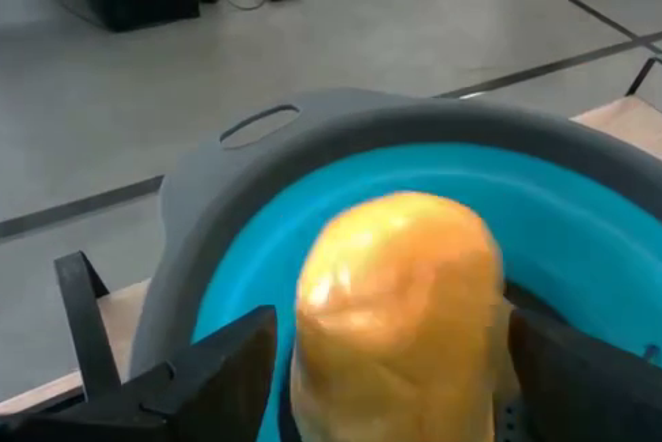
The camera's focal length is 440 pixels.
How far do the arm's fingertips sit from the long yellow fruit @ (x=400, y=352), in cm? 1.3
